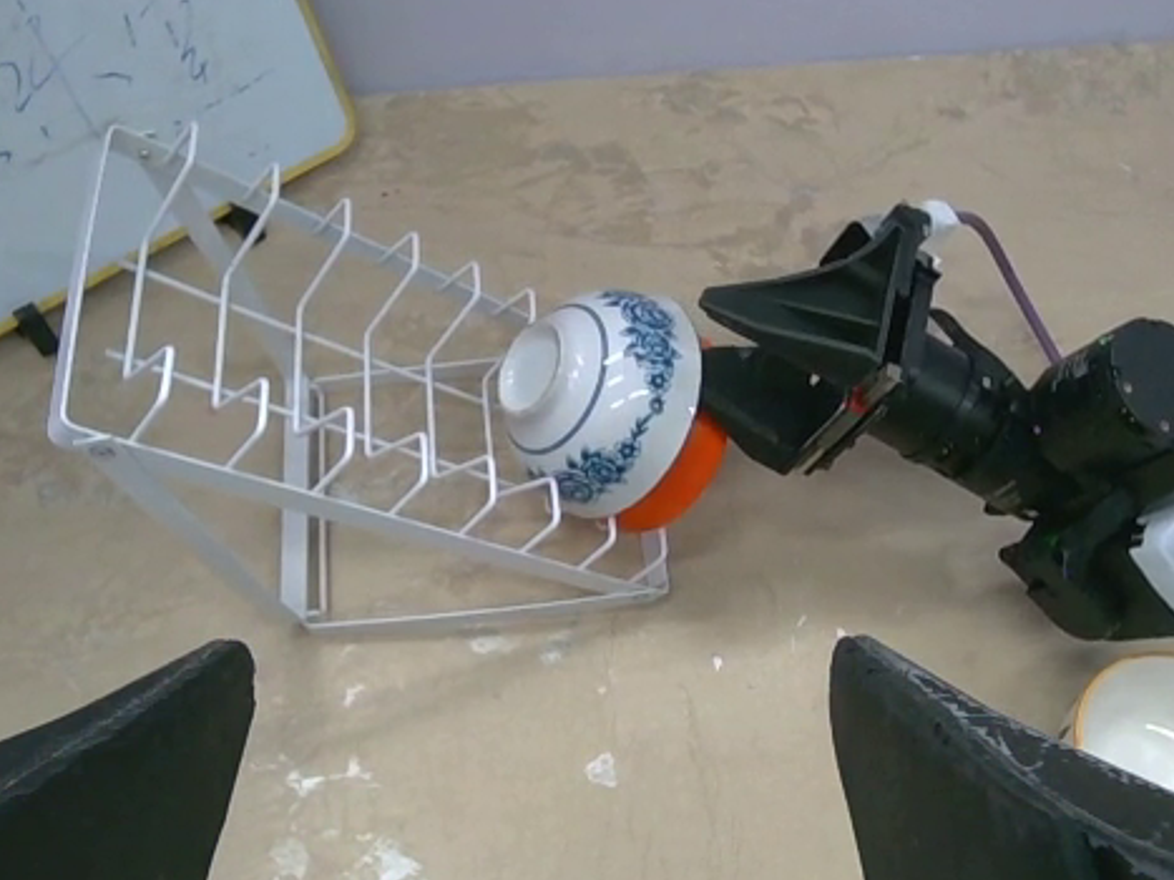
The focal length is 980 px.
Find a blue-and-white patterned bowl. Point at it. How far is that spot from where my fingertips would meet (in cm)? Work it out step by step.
Where the fingertips would meet: at (539, 661), depth ≈ 14.8 cm
Blue-and-white patterned bowl: at (599, 375), depth ≈ 44.6 cm
Forward = object depth - fingertip depth = 44.6 - 14.8 = 29.8 cm
Right of the fingertips ≈ 1.1 cm
Down from the fingertips ≈ -7.9 cm
Total distance = √(forward² + right² + down²) = √(29.8² + 1.1² + (-7.9)²) = 30.8 cm
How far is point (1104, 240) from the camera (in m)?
0.69
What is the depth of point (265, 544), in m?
0.54
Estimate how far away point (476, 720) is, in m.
0.50
